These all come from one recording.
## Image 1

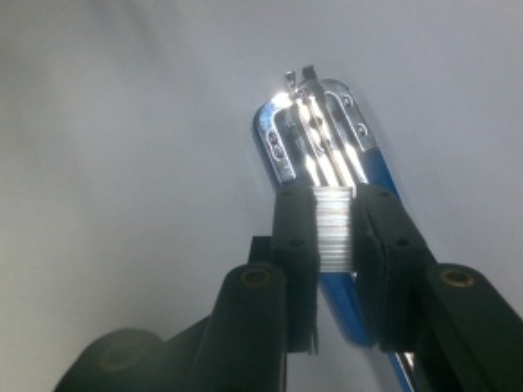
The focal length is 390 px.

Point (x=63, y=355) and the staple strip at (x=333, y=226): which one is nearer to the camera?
the staple strip at (x=333, y=226)
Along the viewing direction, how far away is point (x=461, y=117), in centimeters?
approx. 20.5 centimeters
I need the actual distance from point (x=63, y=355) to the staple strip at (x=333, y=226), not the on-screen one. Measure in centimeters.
approx. 17.2 centimeters
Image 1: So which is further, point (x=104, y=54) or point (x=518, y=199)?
point (x=104, y=54)
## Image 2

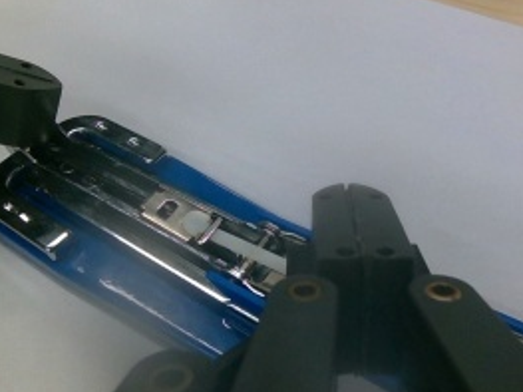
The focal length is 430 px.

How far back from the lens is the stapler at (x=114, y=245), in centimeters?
approx. 13.8 centimeters
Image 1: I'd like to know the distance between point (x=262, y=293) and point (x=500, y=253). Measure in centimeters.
approx. 17.0 centimeters
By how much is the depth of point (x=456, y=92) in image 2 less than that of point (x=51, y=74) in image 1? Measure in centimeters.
4.2 centimeters
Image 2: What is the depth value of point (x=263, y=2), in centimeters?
approx. 26.3 centimeters
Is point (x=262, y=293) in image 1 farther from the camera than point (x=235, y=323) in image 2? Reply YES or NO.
NO
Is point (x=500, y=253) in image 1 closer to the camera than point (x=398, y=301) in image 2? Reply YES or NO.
NO
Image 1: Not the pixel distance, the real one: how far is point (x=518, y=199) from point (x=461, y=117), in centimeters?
approx. 5.3 centimeters
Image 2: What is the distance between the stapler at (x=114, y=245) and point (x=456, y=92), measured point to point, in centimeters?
approx. 16.6 centimeters
